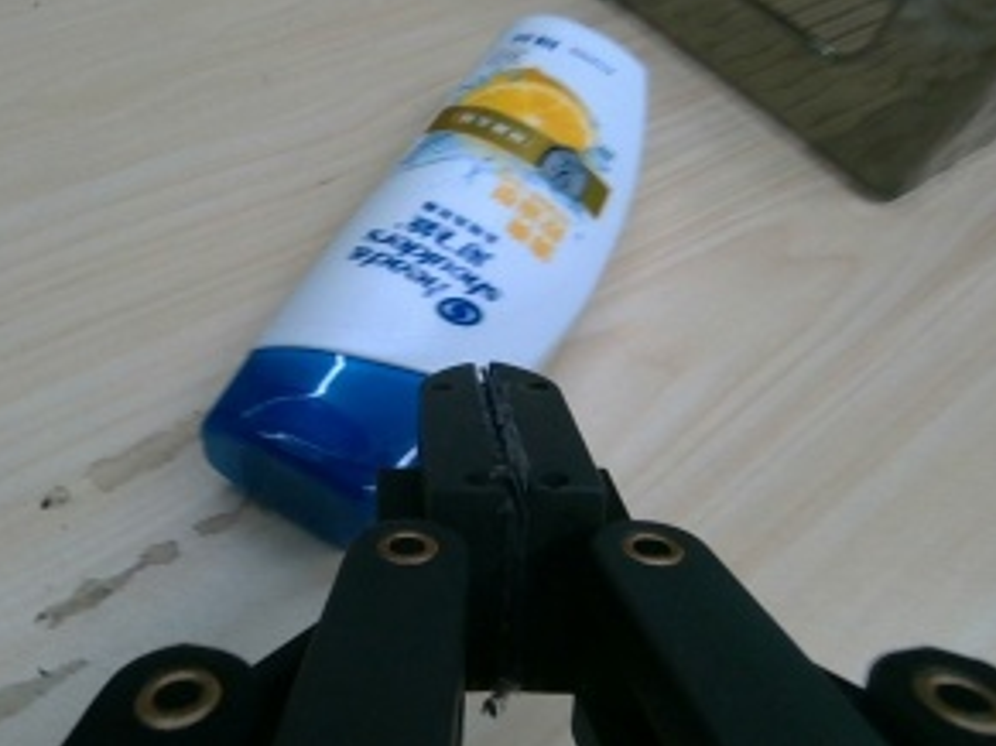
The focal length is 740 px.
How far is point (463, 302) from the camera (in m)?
0.158
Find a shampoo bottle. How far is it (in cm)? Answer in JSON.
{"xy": [446, 275], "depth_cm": 16.0}
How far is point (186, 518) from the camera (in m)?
0.163
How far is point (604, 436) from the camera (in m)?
0.185
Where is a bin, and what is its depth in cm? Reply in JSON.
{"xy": [891, 70], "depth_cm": 22.1}
